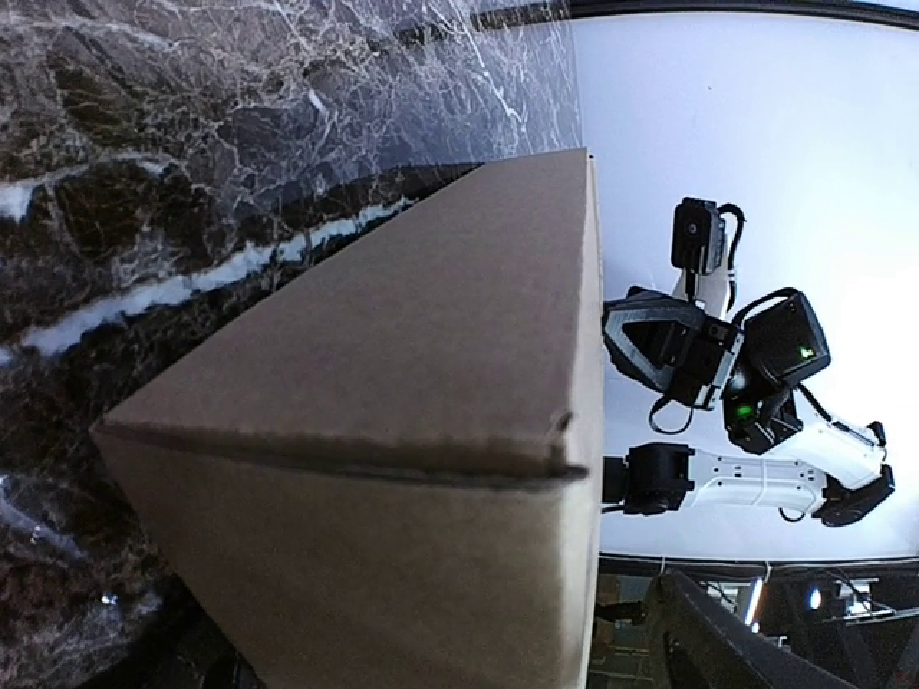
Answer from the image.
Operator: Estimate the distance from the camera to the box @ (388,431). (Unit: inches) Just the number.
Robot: 2
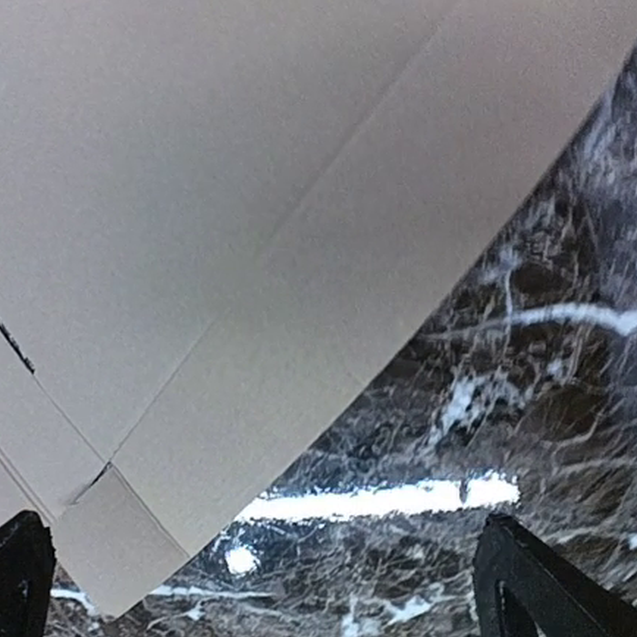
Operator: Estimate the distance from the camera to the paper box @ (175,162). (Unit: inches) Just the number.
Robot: 8
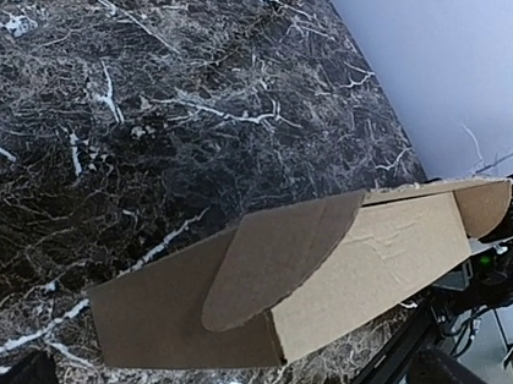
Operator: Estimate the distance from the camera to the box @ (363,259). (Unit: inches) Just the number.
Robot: 8
